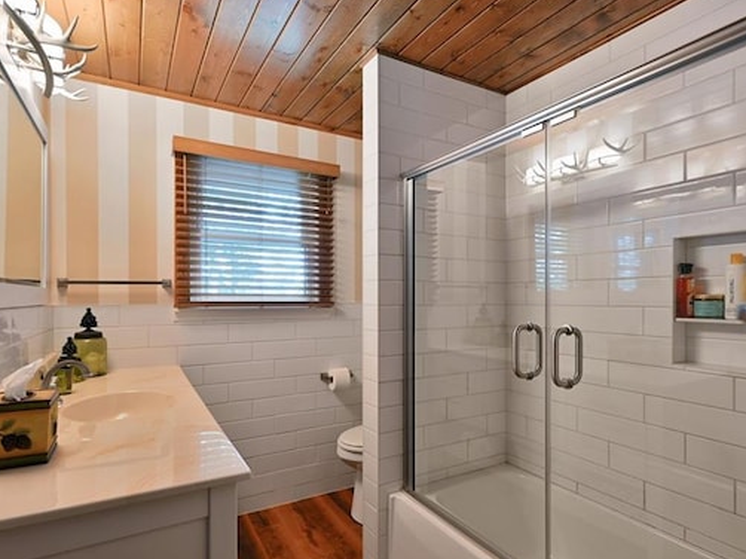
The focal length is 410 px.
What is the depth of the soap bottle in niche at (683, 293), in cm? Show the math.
Endpoints: (685, 262), (685, 317)
True size ≈ 21.4 cm
Size in pixels = 317 − 262 = 55 px
Depth = focal length × true size / size in pixels = 410 × 21.4 / 55 = 159.5 cm
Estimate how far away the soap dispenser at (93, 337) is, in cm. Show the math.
Endpoints: (86, 308), (104, 374)
True size ≈ 30.8 cm
Size in pixels = √((104 − 86)² + (374 − 308)²) = 68 px
Depth = focal length × true size / size in pixels = 410 × 30.8 / 68 = 185.7 cm
